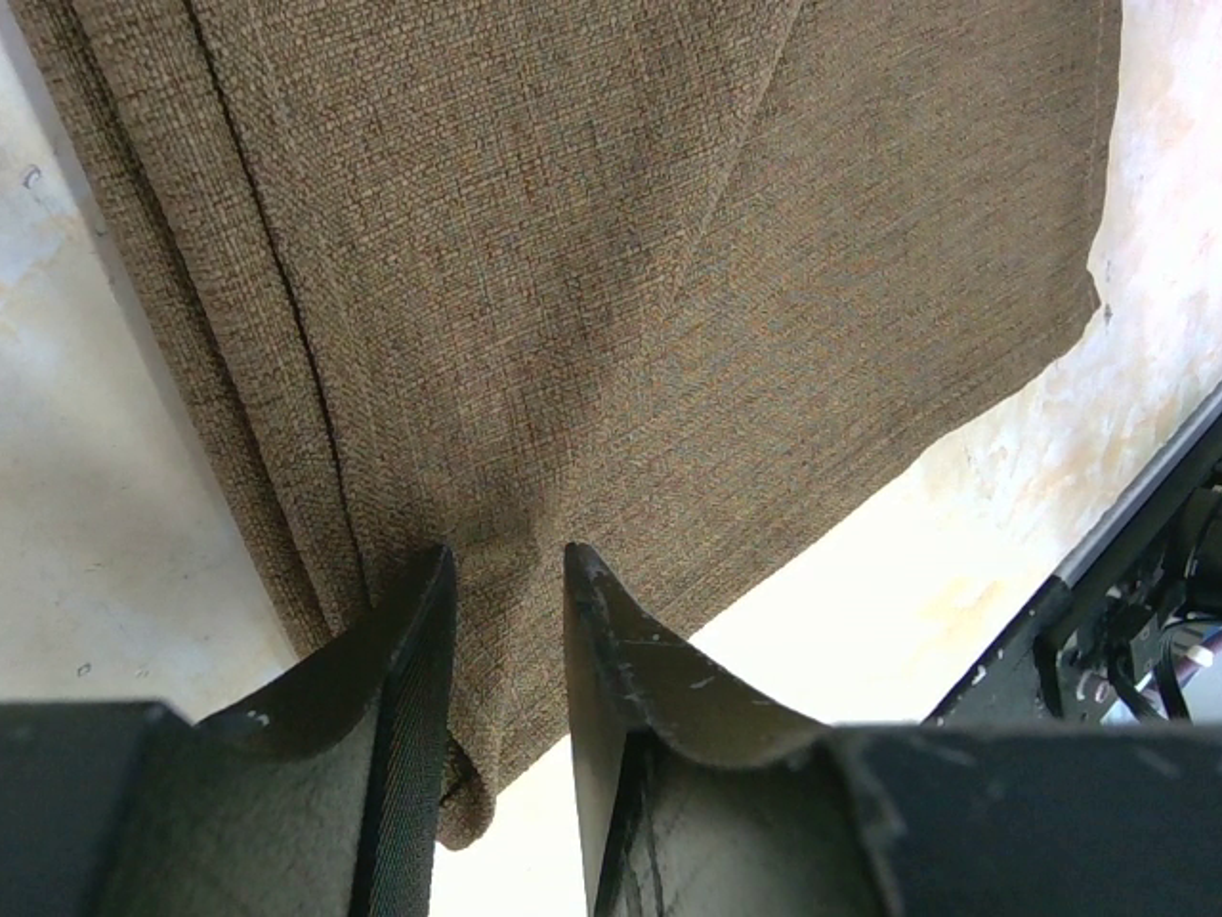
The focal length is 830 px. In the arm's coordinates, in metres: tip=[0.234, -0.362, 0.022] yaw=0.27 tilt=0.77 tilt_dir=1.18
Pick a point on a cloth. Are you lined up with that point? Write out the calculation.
Cloth: at (596, 266)
Going straight down, the gripper lands at: (490, 554)
Error right in the image ≈ 0.020 m
Error up in the image ≈ 0.053 m
Image right, in the arm's axes = (cos(yaw), sin(yaw)) = (cos(0.27), sin(0.27)) = (0.964, 0.267)
Image up, in the arm's axes = (-sin(yaw), cos(yaw)) = (-0.267, 0.964)
Move = error right * image right + error up * image up = 0.020 * (0.964, 0.267) + 0.053 * (-0.267, 0.964) = (0.005, 0.056) m
New position = tip + move = (0.234, -0.362) + (0.005, 0.056) = (0.239, -0.306) m
Distance to move = sqrt(0.005^2 + 0.056^2) = 0.056 m
Lined up (within 0.02 m)? 0.056 >= 0.02, so no
